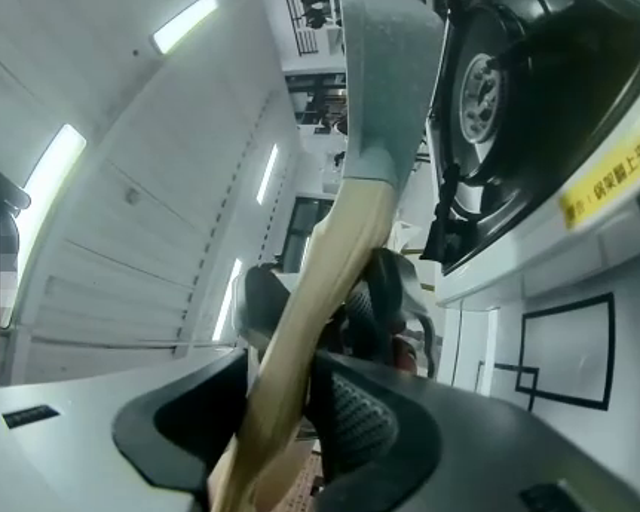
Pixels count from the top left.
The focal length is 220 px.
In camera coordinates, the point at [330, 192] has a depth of four hundred eighty-one centimetres.
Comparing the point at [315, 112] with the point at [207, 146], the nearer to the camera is the point at [207, 146].
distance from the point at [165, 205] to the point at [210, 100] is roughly one hundred fifty-seven centimetres
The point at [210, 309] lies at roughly two hundred ninety-seven centimetres from the camera.
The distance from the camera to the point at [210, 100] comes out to two hundred thirty-three centimetres.
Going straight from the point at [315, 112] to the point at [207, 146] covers two hundred seventy-six centimetres.
